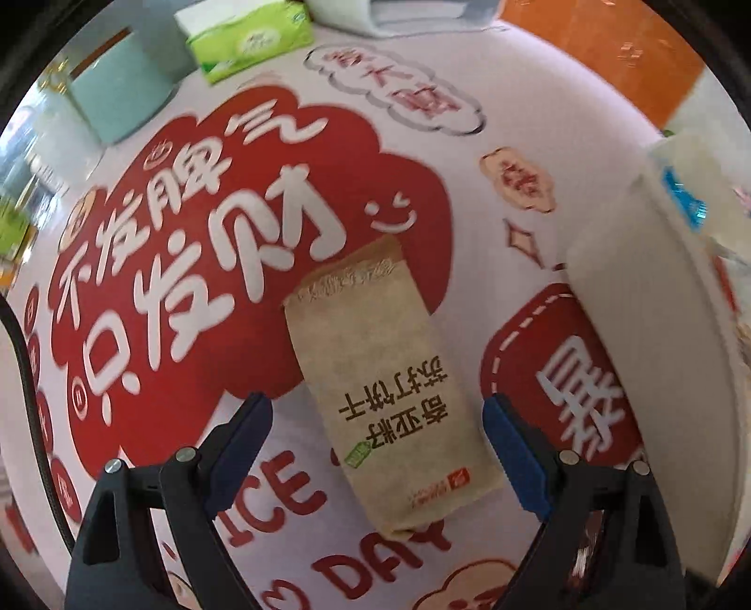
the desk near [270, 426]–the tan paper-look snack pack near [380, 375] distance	5 cm
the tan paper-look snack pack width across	5 cm
